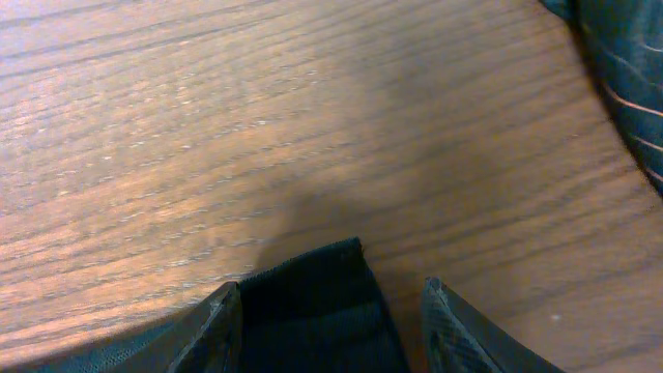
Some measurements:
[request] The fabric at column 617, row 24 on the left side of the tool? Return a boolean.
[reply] False
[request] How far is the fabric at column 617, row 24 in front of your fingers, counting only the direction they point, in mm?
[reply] About 45 millimeters.
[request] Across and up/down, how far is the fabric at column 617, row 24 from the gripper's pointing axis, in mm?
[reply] Right 90 millimeters and up 74 millimeters.
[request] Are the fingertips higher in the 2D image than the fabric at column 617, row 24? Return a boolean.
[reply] False.
